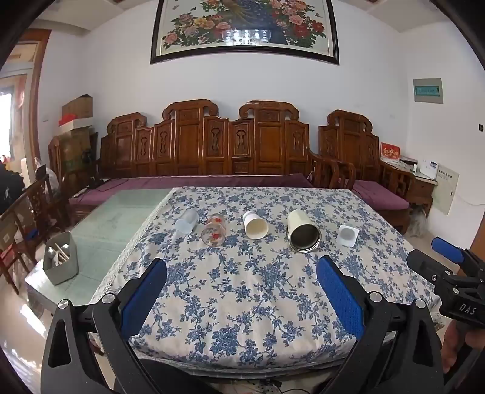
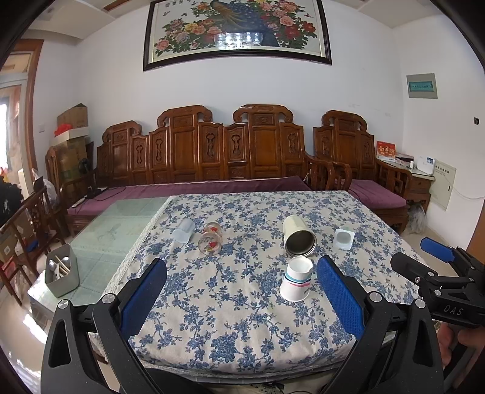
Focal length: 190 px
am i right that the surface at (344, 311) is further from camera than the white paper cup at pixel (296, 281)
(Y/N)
N.
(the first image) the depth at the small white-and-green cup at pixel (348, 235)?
The camera is 501 millimeters from the small white-and-green cup at pixel (348, 235).
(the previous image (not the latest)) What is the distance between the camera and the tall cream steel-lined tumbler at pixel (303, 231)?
I'd estimate 512 millimeters.
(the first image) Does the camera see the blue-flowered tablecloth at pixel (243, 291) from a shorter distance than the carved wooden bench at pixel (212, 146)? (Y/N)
Y.
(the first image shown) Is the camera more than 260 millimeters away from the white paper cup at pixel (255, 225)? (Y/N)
Y.
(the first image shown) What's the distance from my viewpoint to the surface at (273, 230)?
Somewhere near 598 millimeters.
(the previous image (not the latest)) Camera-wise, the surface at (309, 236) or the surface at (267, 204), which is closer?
That's the surface at (309, 236).
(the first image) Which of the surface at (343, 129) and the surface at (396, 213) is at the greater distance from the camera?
Probably the surface at (343, 129).
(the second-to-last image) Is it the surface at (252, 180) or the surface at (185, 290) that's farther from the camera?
The surface at (252, 180) is farther.
